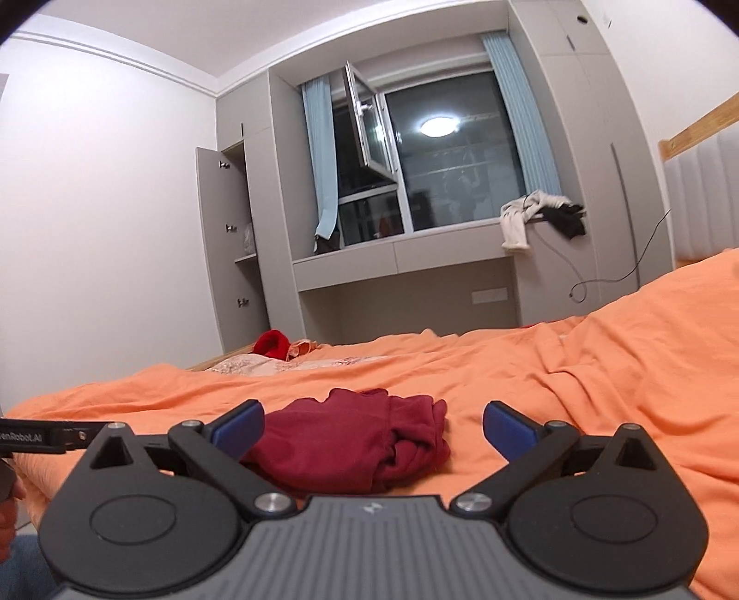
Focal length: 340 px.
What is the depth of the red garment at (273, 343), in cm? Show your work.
Actual size: about 16.4 cm
Endpoints: (257, 339), (289, 347)
Apparent size = sqrt((289 - 257)^2 + (347 - 339)^2) = 33 px
Depth = focal length * actual size / apparent size = 340 * 16.4 / 33 = 169.0 cm
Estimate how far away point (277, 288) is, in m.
2.330
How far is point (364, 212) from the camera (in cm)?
284.7
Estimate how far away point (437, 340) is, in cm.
138.3
